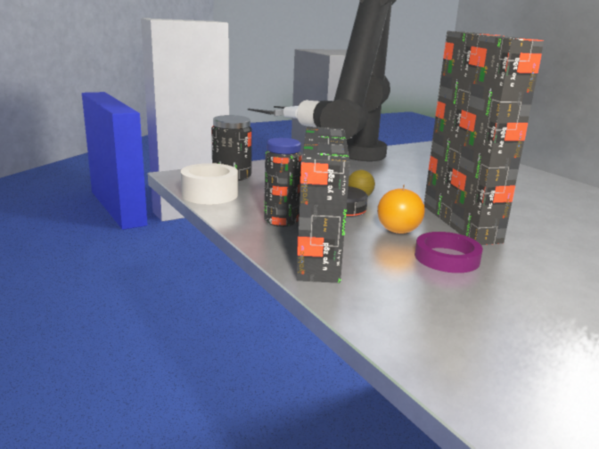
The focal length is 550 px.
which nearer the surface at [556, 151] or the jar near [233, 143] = The jar near [233, 143]
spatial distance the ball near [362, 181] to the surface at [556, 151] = 577mm
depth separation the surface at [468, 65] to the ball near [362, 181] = 174mm
